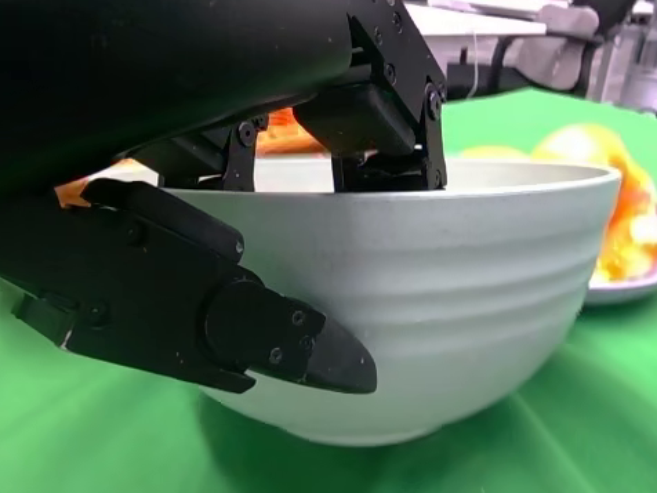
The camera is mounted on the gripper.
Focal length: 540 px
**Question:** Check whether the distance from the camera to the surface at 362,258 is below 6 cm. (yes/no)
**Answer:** No

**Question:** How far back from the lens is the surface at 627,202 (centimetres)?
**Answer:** 34.3 cm

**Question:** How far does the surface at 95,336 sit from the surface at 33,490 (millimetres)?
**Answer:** 168 mm

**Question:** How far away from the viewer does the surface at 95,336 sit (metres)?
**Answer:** 0.094 m

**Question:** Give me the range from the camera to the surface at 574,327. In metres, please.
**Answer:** 0.302 m

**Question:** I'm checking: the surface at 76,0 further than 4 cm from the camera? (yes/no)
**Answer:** Yes

